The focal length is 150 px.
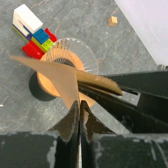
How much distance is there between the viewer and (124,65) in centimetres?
59.1

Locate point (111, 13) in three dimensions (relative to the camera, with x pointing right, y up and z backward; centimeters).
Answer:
(10.9, 28.3, -61.5)

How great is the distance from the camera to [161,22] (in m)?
0.610

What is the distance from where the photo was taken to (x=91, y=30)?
548mm

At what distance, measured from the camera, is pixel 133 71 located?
1.991 ft

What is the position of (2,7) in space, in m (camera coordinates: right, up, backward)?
(-0.226, 0.211, -0.415)

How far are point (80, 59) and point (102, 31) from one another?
0.321 metres

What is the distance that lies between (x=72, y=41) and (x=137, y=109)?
0.636ft

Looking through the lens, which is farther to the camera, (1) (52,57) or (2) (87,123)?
(1) (52,57)

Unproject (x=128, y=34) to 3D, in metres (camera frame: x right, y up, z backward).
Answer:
(0.187, 0.206, -0.639)

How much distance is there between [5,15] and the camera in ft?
1.360

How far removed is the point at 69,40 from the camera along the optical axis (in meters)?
0.268

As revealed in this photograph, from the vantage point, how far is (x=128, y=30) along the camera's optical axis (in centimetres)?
64.5

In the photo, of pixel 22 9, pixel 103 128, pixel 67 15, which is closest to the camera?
pixel 103 128

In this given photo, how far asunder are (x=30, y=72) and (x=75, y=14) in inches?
10.52

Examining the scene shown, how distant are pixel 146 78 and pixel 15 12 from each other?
1.174 ft

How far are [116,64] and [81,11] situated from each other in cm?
22.9

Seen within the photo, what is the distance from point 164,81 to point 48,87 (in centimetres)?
22.0

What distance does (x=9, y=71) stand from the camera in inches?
15.37

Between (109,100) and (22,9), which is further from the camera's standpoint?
(22,9)

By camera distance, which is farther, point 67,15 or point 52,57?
point 67,15

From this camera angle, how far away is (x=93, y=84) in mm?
147

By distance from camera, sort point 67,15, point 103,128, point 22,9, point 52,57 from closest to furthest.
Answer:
point 103,128, point 52,57, point 22,9, point 67,15
